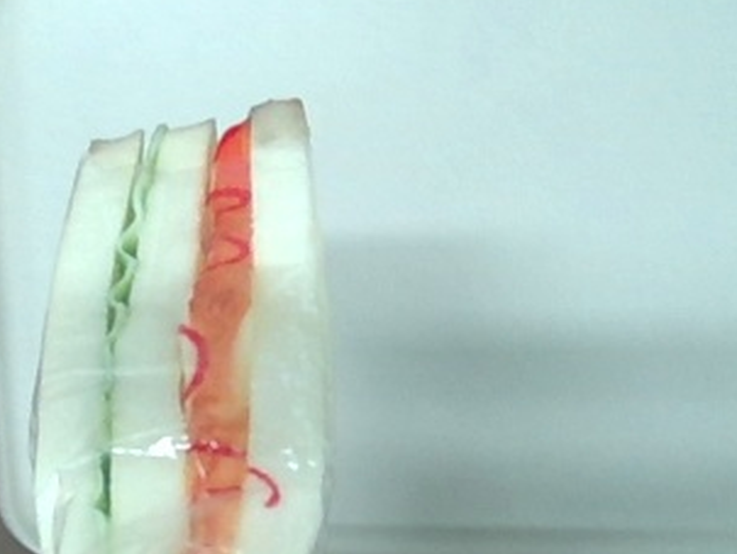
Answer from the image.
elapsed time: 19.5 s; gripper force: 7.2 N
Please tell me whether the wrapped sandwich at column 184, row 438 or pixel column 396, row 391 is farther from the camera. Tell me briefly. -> Farther: pixel column 396, row 391
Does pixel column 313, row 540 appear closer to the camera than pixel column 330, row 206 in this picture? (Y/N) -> Y
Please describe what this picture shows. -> The picture shows a sandwich in clear wrapping, with green and orange-red fillings between white layers, at the left side of a pale, tray-like surface.
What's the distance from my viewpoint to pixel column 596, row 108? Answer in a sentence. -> It's 39.5 cm away.
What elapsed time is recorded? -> The recorded elapsed time is 19.5 s.
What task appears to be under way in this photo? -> The task appears to involve picking up or placing a wrapped sandwich in a pale tray.
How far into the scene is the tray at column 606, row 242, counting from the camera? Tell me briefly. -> Close to 40.3 cm.
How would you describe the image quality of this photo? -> The image is somewhat soft and washed out, with a pale, cool tint.
